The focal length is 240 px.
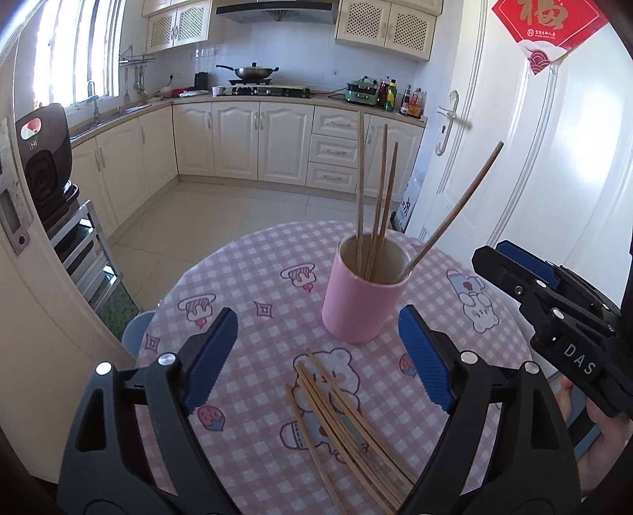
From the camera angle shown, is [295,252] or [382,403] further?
[295,252]

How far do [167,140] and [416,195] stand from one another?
190.6 cm

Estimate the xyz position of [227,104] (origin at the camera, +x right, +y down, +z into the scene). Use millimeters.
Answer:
(-680, -1048, 1530)

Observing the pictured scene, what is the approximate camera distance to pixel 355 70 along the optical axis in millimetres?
1727

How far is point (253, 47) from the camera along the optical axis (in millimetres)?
1621

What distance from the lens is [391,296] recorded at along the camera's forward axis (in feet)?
0.716

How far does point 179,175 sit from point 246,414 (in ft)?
7.430

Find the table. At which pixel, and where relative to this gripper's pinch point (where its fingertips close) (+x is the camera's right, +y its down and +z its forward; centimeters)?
(245, 285), offset (-9.9, 2.2, 19.0)

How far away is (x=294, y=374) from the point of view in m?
0.235

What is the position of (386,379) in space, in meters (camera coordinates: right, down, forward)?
(0.077, 0.153, 0.238)

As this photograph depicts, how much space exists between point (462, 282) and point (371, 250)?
0.768ft

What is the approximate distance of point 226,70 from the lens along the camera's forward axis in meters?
1.754

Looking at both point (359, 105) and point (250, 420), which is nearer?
point (250, 420)

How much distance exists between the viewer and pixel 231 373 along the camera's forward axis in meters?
0.224

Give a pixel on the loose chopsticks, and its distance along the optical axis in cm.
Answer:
(340, 428), 18.9 cm

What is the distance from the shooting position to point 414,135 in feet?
5.137

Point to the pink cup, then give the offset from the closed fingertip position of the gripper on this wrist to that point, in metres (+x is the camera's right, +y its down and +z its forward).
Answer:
(364, 293), offset (0.042, 0.010, 0.084)

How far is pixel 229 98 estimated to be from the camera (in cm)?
149.9

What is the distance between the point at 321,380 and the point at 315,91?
2.206 metres

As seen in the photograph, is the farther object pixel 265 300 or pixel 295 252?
pixel 295 252
